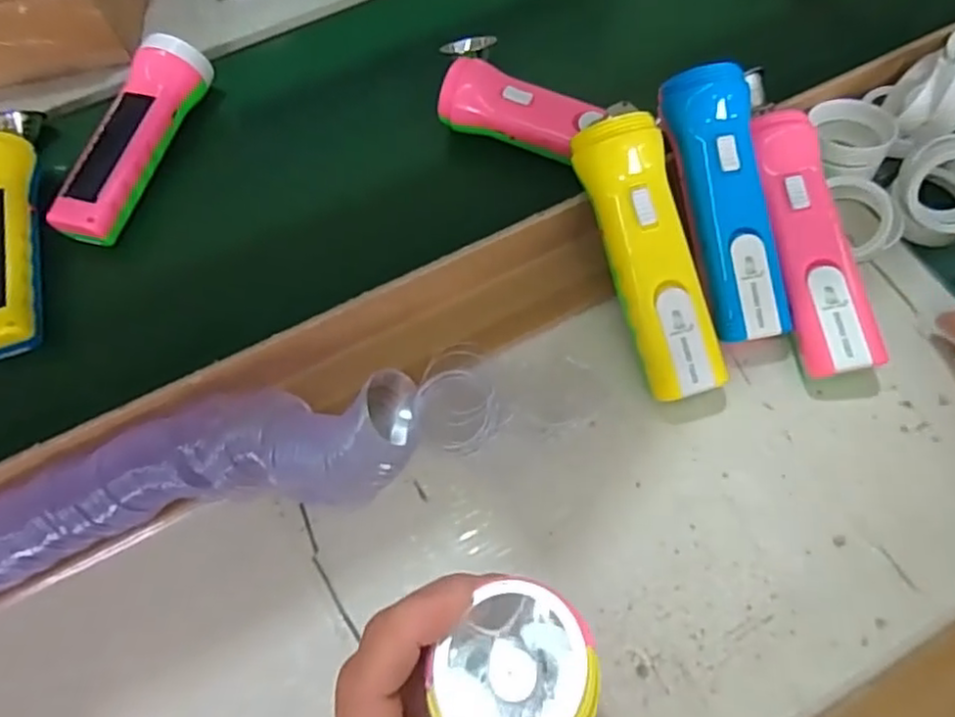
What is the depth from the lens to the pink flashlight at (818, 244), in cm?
39.7
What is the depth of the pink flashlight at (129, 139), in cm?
48.8
